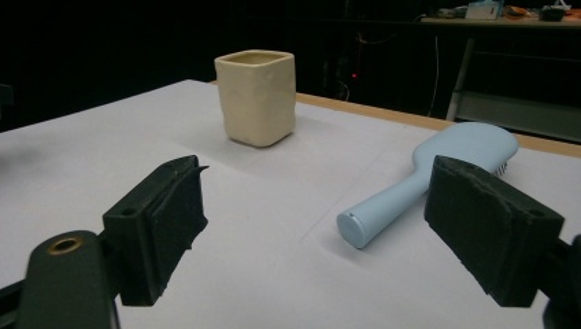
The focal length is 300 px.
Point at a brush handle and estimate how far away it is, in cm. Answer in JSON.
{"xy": [366, 218], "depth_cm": 22.5}
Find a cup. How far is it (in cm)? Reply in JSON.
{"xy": [255, 71], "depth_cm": 33.2}
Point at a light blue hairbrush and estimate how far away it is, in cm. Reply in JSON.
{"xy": [477, 143], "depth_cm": 29.1}
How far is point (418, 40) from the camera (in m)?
1.540
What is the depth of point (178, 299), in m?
0.202
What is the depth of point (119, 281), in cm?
7.0
